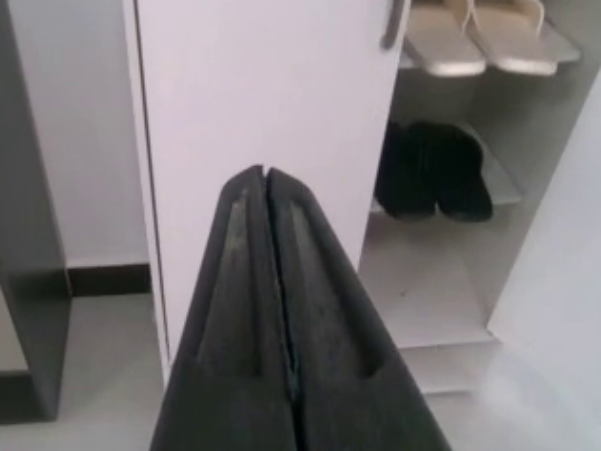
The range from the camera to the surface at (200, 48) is 0.592 metres.
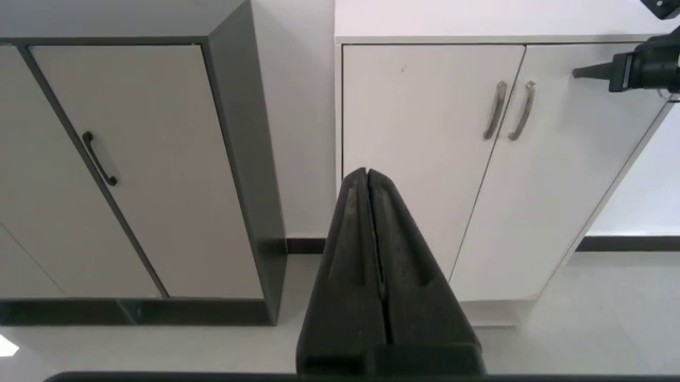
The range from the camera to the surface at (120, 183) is 0.674 metres.
